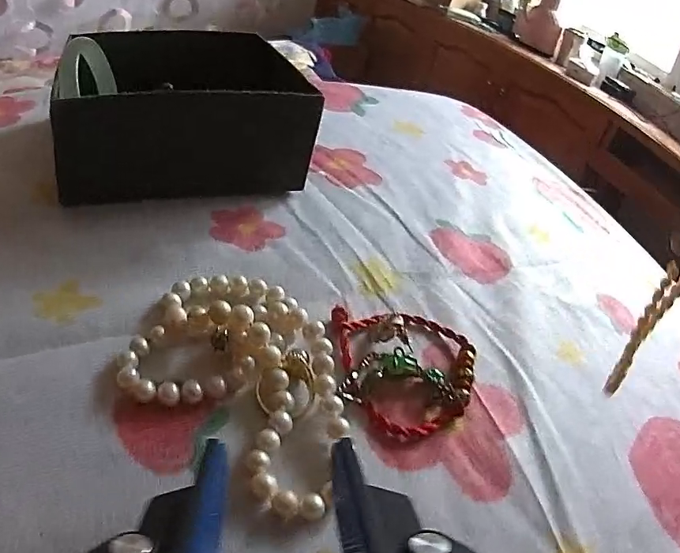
1. Which of the point at 592,250 and the point at 264,462 is at the greater distance from the camera?
point at 592,250
2. Of the point at 84,445 and the point at 185,358, which one is farther from the camera?
point at 185,358
3. What's the depth of the point at 63,223 in this frame in centimetres? Digits only.
19.7
4. Measure the point at 503,20 to the point at 592,250, straight line. (in centimetres) Digits only.
173.1
5. Where along the depth axis is the point at 503,20, counting from the camera in centimetres? Digits only.
165.8
6. depth from camera for the point at 640,509
(in centimetres) Digits only.
16.1
